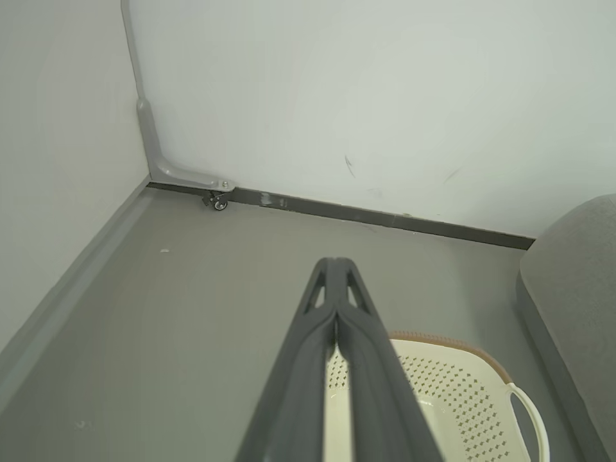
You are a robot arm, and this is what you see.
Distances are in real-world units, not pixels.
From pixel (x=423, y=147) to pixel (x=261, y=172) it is 43.7 centimeters.
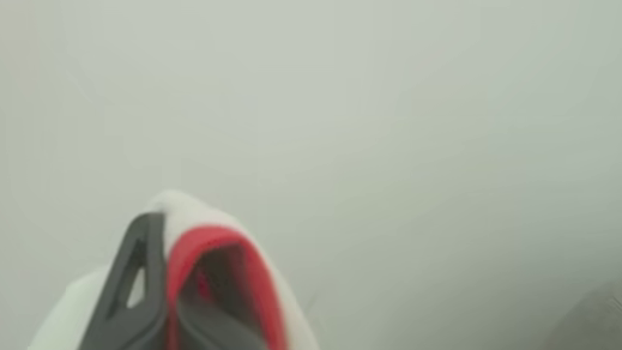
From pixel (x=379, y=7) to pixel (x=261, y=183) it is 24.7 centimeters.
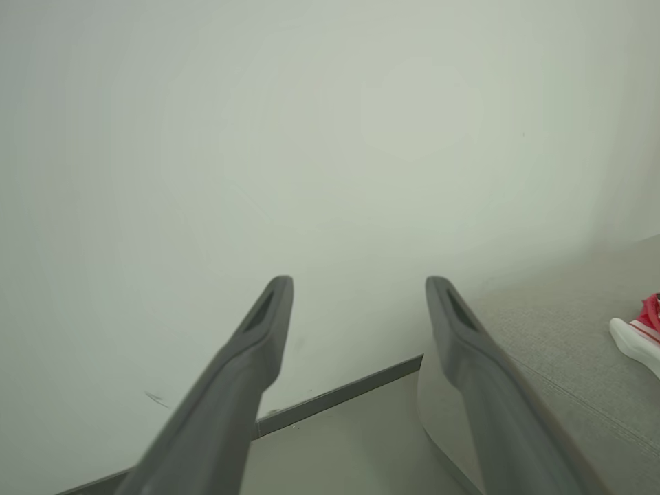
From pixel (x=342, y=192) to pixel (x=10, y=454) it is 72.2 centimeters.
